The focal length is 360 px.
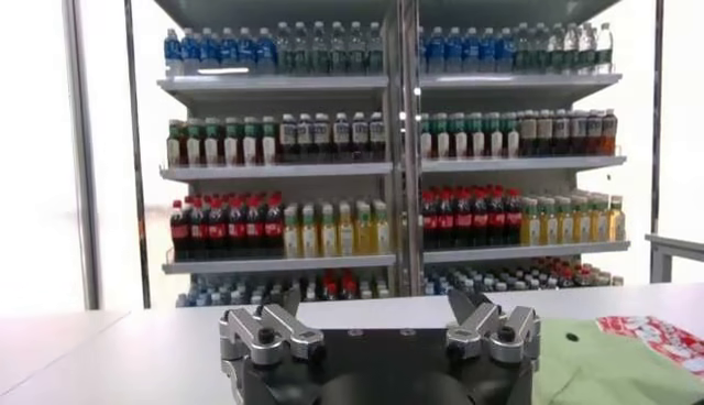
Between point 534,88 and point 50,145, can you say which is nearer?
point 534,88

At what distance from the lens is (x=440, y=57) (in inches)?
57.53

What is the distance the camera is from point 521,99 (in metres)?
1.71

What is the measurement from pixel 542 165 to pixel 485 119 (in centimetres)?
29.3

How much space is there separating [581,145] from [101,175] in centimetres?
234.8

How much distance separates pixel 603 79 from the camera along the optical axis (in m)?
1.48

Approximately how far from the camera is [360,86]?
1390mm

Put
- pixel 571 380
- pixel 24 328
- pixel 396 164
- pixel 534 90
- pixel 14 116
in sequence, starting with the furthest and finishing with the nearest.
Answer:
1. pixel 14 116
2. pixel 534 90
3. pixel 396 164
4. pixel 24 328
5. pixel 571 380

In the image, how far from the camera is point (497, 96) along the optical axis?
1.66 m

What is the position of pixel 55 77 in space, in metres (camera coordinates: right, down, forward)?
(-1.552, -0.684, 1.881)

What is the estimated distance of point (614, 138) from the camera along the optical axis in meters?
1.49

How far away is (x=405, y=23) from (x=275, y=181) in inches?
33.68

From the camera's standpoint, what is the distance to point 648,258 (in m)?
2.10

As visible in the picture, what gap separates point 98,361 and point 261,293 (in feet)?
3.21

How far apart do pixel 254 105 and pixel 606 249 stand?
5.320 ft

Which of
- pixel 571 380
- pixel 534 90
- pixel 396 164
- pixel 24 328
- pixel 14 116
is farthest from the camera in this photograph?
pixel 14 116

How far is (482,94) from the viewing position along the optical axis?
63.14 inches

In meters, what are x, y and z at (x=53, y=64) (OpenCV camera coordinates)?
(-1.558, -0.750, 1.875)

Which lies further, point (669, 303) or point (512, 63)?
point (512, 63)

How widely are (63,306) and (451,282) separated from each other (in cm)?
205.5

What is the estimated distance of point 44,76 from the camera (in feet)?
6.16

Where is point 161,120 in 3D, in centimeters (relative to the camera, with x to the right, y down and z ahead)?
(-98.1, -45.1, 185.4)

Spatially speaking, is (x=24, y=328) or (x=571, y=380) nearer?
(x=571, y=380)
